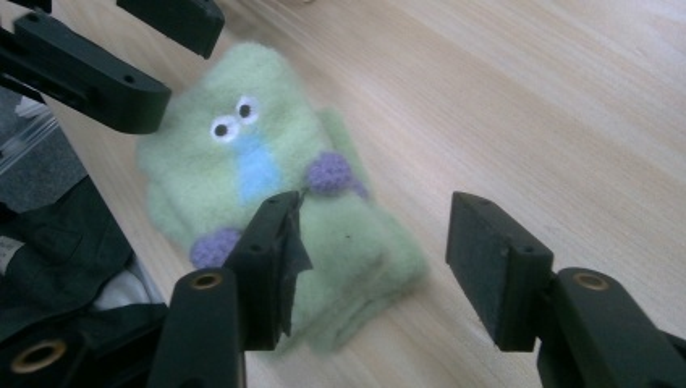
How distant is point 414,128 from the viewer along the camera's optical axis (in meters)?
0.168

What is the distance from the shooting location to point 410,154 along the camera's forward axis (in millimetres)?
164

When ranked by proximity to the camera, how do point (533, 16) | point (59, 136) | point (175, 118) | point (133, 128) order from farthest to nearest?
point (59, 136) → point (533, 16) → point (175, 118) → point (133, 128)

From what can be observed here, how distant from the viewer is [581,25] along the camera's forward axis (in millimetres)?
170

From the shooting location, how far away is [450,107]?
168mm

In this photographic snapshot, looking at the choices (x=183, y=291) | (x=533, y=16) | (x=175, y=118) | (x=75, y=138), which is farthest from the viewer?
(x=75, y=138)

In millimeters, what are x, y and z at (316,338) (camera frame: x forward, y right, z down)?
(139, -10, 58)

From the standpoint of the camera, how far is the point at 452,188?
0.154m

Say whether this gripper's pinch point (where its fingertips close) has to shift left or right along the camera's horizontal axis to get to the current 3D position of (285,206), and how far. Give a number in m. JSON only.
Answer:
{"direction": "left", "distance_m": 0.023}

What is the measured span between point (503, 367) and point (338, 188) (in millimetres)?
89

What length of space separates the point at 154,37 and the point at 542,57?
0.755 ft

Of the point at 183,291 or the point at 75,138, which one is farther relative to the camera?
the point at 75,138

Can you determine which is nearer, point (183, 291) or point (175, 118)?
point (183, 291)

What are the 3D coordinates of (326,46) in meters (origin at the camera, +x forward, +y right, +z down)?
(0.197, -0.009, -0.083)

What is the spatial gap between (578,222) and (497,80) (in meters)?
0.075

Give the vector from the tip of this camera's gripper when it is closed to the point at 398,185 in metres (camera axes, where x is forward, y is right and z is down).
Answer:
(0.047, 0.017, -0.010)

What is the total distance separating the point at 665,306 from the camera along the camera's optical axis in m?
0.124

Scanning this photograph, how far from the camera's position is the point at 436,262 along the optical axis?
0.145 m

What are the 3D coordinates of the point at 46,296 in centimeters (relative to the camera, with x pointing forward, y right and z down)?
(26.1, -22.1, 7.7)

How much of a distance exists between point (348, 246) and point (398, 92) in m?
0.093

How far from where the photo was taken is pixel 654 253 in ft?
0.428

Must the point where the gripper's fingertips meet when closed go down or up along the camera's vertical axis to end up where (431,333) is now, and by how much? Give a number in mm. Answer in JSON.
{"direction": "down", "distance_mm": 48}

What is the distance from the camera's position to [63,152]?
1059mm

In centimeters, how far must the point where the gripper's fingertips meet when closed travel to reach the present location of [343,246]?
1.7

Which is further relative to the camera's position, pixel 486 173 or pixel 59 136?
pixel 59 136

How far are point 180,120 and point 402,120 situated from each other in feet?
0.324

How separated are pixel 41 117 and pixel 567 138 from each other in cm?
146.7
